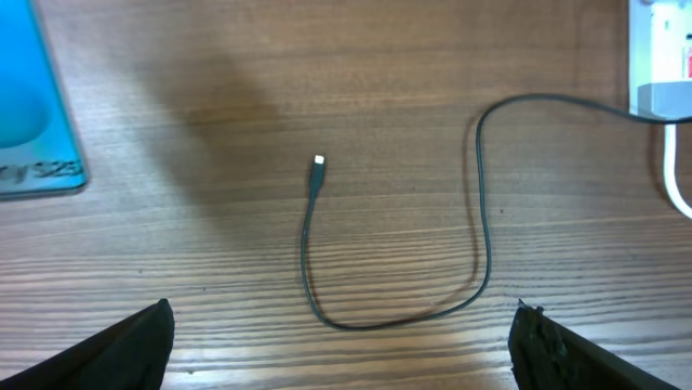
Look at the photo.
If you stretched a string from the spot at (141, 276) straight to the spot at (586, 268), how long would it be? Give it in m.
The distance is about 0.436 metres.
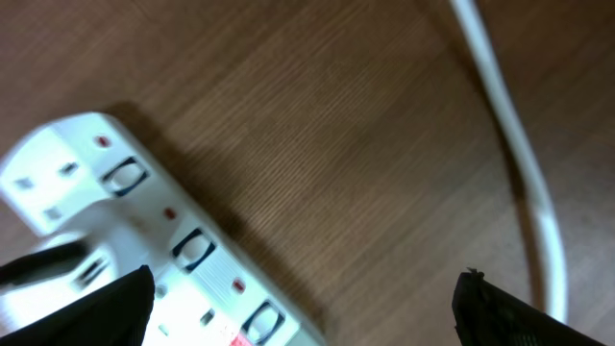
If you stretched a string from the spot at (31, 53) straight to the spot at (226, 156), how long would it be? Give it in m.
The distance is about 0.142 metres.
